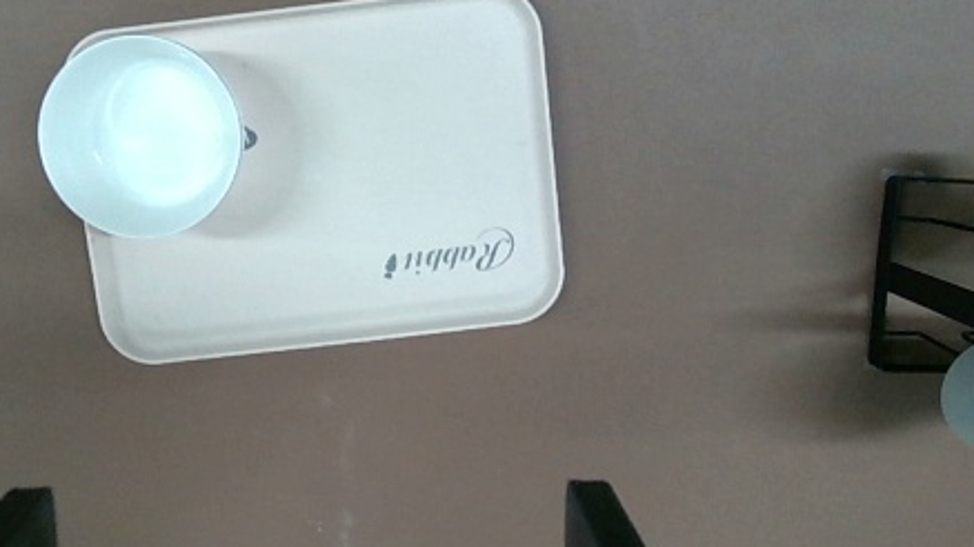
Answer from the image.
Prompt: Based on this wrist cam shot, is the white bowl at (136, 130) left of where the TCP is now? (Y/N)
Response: Y

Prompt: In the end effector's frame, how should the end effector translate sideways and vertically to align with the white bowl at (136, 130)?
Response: left: 136 millimeters and up: 57 millimeters

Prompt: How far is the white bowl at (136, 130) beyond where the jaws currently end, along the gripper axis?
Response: 382 millimeters

